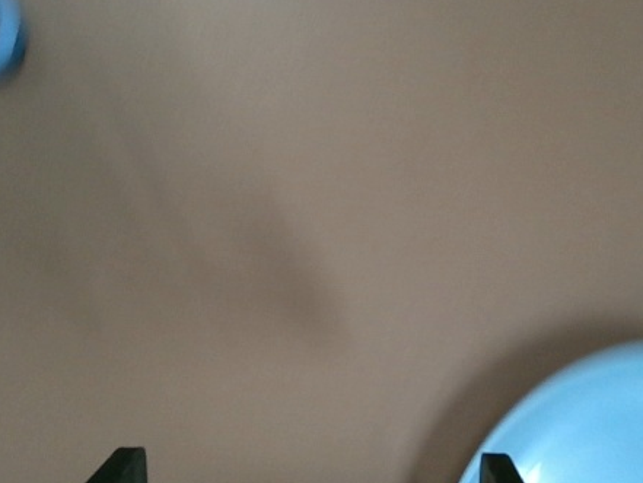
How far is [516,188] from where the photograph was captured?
0.794 feet

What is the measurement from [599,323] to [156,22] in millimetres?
230

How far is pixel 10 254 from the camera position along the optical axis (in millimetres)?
230

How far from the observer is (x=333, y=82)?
23.8 cm

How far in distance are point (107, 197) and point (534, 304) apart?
0.608ft

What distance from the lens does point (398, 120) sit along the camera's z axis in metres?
0.239

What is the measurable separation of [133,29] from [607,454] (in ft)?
0.913

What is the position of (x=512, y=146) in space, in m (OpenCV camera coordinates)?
(0.083, -0.041, 0.242)

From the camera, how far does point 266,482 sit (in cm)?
23.5

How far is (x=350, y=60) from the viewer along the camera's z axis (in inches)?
9.41

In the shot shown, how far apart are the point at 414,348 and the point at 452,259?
4.1cm

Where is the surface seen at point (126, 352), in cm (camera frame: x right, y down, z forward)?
(-7.9, 4.5, 23.1)

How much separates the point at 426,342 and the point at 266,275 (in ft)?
0.242

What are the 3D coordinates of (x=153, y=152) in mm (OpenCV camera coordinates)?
(-68, -36, 234)

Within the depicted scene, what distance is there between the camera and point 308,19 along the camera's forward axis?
0.240 m

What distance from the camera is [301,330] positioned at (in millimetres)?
235

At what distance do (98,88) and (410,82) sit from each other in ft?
0.420

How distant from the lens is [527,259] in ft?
0.794
